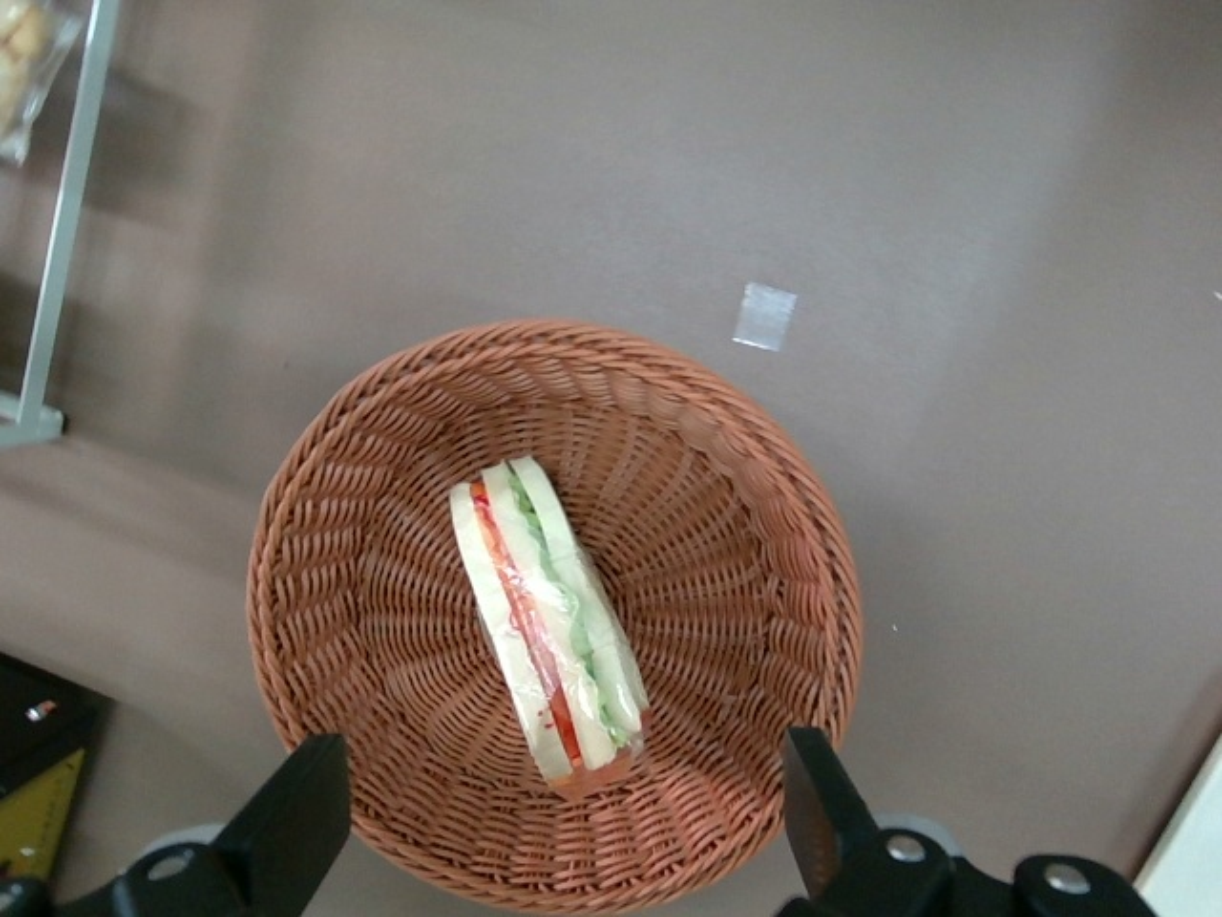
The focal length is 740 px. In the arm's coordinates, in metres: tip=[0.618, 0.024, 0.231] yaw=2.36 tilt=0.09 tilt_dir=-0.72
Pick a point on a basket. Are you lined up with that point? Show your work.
Basket: pixel (365, 575)
Spot straight below the gripper: (628, 499)
Error right in the picture ≈ -0.142 m
Error up in the picture ≈ -0.043 m
Picture right, in the arm's axes = (cos(yaw), sin(yaw)) = (cos(2.36), sin(2.36)) = (-0.710, 0.704)
Picture up, in the arm's axes = (-sin(yaw), cos(yaw)) = (-0.704, -0.710)
Move = error right × picture right + error up × picture up = -0.142 × (-0.710, 0.704) + (-0.043) × (-0.704, -0.710) = (0.131, -0.069) m
Goal = tip + move = (0.618, 0.024) + (0.131, -0.069) = (0.749, -0.045) m
Length of the move = √(0.131² + (-0.069)²) = 0.148 m
Lined up (within 0.02 m)? 0.148 ≥ 0.02, so no
